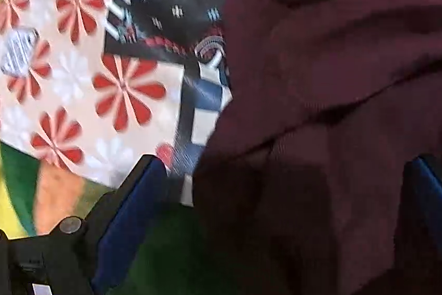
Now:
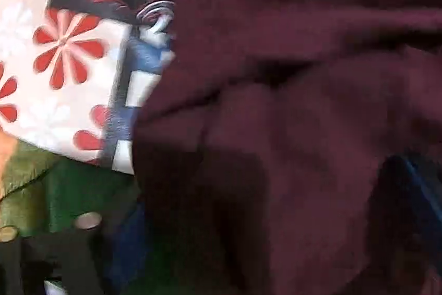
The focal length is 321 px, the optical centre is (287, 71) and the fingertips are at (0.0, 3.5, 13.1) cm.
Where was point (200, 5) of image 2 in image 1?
[252, 40]
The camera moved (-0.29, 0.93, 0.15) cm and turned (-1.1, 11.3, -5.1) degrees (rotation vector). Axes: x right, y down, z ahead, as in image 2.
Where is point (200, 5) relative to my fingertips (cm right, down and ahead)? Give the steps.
Same point in image 1: (252, 40)
Lens distortion: too large to triangulate
Depth ≈ 13.8 cm
Right of the camera ≈ -3.9 cm
Down from the camera ≈ -3.0 cm
From the fingertips = (right, down, depth) - fingertips = (-3.9, -3.0, 13.8) - (0.0, 3.5, 13.1) = (-3.9, -6.5, 0.7) cm
Between the fingers? no
